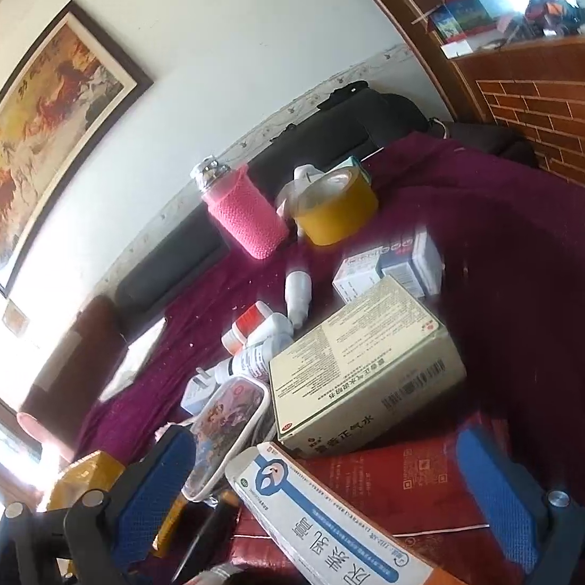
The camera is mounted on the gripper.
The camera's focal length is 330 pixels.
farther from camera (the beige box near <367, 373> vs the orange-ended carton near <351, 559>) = beige box
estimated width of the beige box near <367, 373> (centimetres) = 10
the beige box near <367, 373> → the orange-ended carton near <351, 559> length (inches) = 3
